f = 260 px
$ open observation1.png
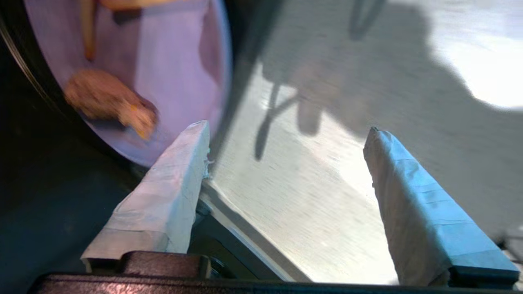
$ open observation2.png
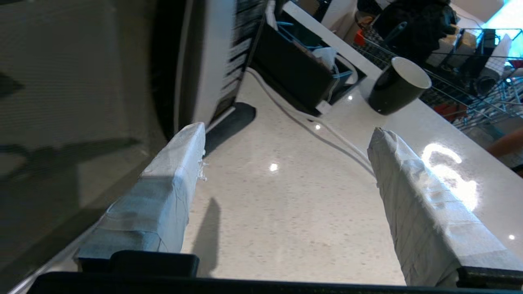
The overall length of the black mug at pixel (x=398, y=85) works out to 0.133 m.
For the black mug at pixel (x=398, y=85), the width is 0.086 m.
